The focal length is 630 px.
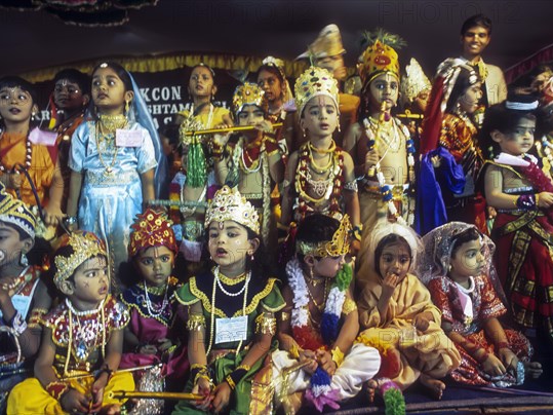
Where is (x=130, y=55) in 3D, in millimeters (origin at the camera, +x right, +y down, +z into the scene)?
(-796, -827, 3450)

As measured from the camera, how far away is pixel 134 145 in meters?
3.27

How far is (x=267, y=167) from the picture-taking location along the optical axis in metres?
3.26

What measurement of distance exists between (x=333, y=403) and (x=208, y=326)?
69 centimetres

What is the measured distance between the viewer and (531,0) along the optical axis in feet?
11.4

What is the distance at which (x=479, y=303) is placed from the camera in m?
3.25

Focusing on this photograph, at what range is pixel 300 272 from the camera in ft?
10.2

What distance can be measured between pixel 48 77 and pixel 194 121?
851 mm

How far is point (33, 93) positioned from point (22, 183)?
487mm

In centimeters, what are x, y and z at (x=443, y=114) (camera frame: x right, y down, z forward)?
(89, -50, 338)

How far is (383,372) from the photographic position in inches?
121

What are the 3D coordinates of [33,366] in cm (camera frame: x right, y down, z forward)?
(-118, 77, 306)

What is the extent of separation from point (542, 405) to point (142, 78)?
2644 millimetres

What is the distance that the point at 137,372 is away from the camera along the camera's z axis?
3.04 meters

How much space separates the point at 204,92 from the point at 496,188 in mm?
1634

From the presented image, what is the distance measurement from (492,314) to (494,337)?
11 cm

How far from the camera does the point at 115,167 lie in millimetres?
3251

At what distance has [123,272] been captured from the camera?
128 inches
